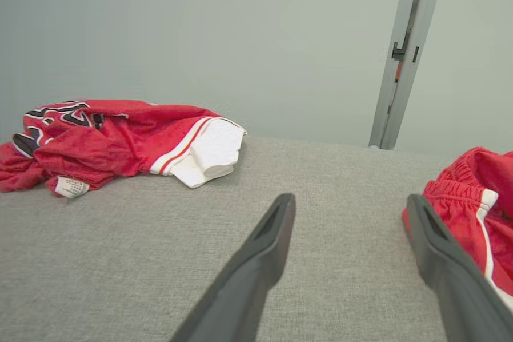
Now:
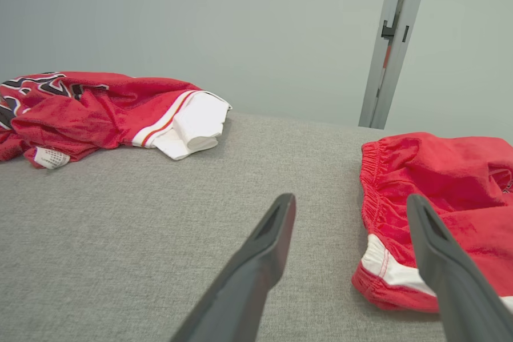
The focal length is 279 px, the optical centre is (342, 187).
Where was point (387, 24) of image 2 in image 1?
[397, 45]
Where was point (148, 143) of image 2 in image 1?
[166, 170]
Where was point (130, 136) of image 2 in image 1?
[148, 164]
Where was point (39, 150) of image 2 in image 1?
[60, 179]
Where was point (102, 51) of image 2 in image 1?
[120, 74]
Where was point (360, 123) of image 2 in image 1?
[370, 143]
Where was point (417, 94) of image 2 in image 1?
[427, 112]
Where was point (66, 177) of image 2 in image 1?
[86, 207]
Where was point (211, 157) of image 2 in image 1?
[227, 184]
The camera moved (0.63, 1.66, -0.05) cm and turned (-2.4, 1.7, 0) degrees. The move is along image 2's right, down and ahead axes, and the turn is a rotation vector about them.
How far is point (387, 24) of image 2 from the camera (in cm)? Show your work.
Same point in image 1: (397, 45)
Lens distortion: small
Corrected for the turn = (397, 45) rotated by (2.4, -1.7, 0) degrees = (390, 31)
Disparity in y = 31 − 24 = 7 px, too small to triangulate
Depth ≈ 62.3 cm
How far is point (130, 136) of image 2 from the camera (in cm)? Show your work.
Same point in image 1: (148, 164)
Lens distortion: small
Corrected for the turn = (148, 164) rotated by (2.4, -1.7, 0) degrees = (135, 152)
Disparity in y = 152 − 136 = 16 px
Pixels from centre = 152 − 187 = -35 px
Depth = (focal length × move down − pixels from centre × move ahead) / disparity = (279 × 1.66 − (-35) × (-0.05)) / 16 = (463.14 − 1.75) / 16 = 461.39 / 16 = 28.8 cm
